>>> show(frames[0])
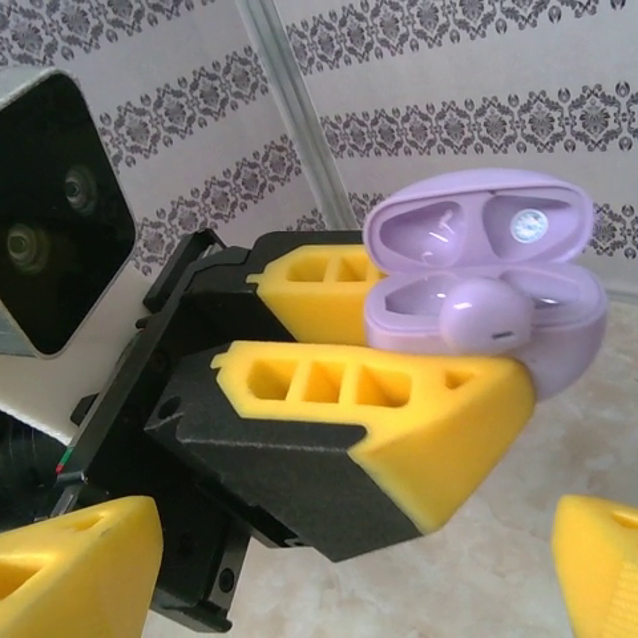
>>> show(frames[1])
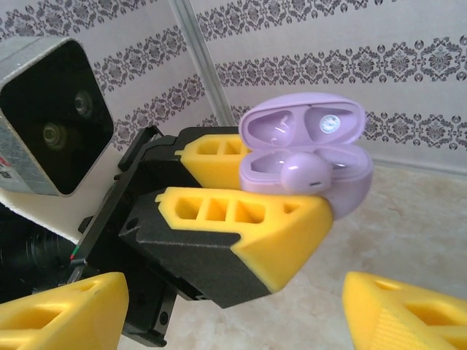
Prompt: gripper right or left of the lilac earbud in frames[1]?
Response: left

